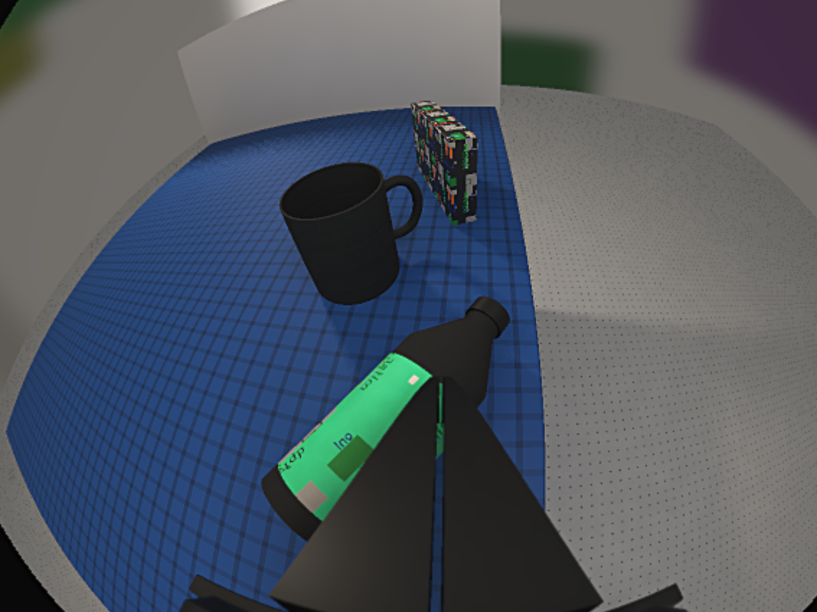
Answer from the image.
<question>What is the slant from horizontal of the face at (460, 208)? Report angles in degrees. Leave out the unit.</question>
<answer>90</answer>
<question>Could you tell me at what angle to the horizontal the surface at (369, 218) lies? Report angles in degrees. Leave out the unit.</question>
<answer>90</answer>
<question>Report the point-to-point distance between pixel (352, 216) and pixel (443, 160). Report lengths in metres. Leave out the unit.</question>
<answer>0.139</answer>
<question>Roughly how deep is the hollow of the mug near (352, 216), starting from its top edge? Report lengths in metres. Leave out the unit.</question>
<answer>0.095</answer>
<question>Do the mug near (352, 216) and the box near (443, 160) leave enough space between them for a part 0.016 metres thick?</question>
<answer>Yes</answer>
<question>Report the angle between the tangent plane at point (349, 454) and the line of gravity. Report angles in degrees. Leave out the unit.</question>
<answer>83</answer>
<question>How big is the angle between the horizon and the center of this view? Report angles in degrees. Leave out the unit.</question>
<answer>52</answer>
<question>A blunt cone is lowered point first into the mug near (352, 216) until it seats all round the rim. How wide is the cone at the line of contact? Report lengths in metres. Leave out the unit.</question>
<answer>0.085</answer>
